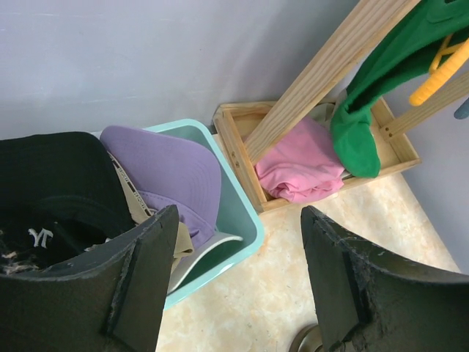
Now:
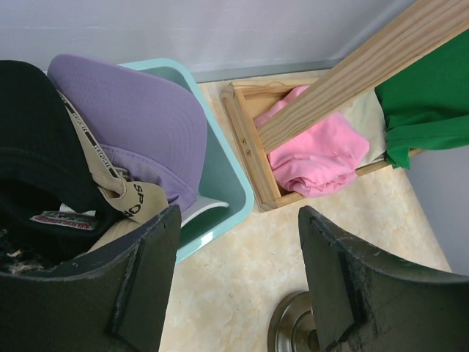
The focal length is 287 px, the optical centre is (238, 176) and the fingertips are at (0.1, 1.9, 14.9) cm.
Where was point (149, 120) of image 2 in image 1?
[174, 171]
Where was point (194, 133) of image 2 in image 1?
[210, 179]
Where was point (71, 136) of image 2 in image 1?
[116, 184]
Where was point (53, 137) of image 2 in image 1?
[103, 186]
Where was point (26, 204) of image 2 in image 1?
[84, 240]
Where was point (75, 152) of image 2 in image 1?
[119, 197]
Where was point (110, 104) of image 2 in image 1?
[145, 160]
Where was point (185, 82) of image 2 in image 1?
[203, 136]
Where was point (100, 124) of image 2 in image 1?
[138, 175]
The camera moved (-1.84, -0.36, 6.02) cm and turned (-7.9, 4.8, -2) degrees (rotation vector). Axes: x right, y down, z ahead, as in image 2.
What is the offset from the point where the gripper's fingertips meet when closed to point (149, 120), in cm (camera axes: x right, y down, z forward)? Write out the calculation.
Match in image 1: (174, 171)
Lens distortion: small
Without the rotation = (174, 171) rotated by (7.9, -4.8, 2) degrees = (148, 128)
Shift in y = 128 - 120 = 8 px, too small to triangulate
Depth: about 24.9 cm
Right of the camera = (x - centre x) * depth / focal length = (149 - 238) * 24.9 / 287 = -7.7 cm
Down from the camera = (y - centre y) * depth / focal length = (120 - 176) * 24.9 / 287 = -4.9 cm
From the fingertips = (right, down, depth) - fingertips = (-7.7, -4.9, 24.9) - (0.1, 1.9, 14.9) = (-7.8, -6.8, 10.0) cm
Is that point where the fingertips would close? no
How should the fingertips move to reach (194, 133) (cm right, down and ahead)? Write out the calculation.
Match in image 1: (210, 179)
Lens distortion: small
Without the rotation = (210, 179) rotated by (7.9, -4.8, 2) degrees = (186, 138)
Shift in x = 186 - 194 = -8 px, too small to triangulate
Depth: about 27.9 cm
Right of the camera = (x - centre x) * depth / focal length = (194 - 238) * 27.9 / 287 = -4.3 cm
Down from the camera = (y - centre y) * depth / focal length = (133 - 176) * 27.9 / 287 = -4.2 cm
From the fingertips = (right, down, depth) - fingertips = (-4.3, -4.2, 27.9) - (0.1, 1.9, 14.9) = (-4.4, -6.1, 13.0) cm
Is that point where the fingertips would close? no
